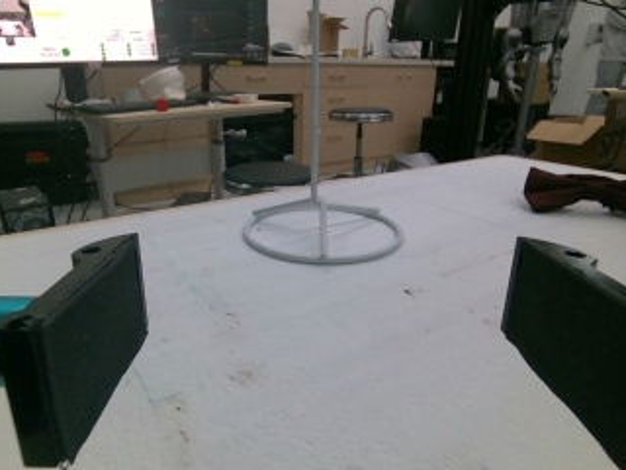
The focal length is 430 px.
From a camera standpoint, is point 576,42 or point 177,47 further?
point 576,42

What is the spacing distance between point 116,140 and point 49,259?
2259mm

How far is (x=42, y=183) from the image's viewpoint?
7.654 feet

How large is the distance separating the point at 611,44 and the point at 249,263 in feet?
12.210

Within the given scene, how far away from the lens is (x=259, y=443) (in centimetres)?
16.5

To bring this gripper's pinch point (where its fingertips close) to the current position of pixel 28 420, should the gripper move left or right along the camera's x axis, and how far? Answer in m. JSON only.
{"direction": "left", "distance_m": 0.042}

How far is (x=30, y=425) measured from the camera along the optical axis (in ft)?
0.190

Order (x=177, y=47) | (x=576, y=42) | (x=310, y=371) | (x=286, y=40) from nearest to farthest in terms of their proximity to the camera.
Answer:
(x=310, y=371) < (x=177, y=47) < (x=286, y=40) < (x=576, y=42)

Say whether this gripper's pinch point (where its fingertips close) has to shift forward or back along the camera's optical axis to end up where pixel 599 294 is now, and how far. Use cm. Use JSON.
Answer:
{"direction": "back", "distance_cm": 3.9}

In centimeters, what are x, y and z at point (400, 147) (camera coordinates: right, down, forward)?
(69.9, -70.5, 350.2)

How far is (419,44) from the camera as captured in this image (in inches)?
141.05

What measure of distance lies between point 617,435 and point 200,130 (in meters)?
2.501

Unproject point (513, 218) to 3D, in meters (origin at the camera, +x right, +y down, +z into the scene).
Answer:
(0.193, -0.016, 0.426)

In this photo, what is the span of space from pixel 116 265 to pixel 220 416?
0.120m

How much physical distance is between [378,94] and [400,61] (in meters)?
0.304

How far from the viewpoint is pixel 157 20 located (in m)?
1.613

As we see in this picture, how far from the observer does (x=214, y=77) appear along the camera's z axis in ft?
8.057

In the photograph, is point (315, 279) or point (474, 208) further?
point (474, 208)

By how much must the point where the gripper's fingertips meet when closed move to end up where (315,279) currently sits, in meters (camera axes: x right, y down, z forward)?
(0.000, 0.023, 0.182)

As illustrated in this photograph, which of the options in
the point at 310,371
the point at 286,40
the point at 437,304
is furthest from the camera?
the point at 286,40

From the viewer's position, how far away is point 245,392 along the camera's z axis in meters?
0.191

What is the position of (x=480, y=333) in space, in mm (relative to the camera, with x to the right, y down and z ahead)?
(92, 54, 240)

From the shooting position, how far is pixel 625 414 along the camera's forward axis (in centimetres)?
6.9

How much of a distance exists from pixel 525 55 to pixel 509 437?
12.709ft

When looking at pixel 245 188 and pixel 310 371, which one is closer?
pixel 310 371

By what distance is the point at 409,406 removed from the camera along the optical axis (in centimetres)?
18.7

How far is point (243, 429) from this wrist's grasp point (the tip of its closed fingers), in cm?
9.6
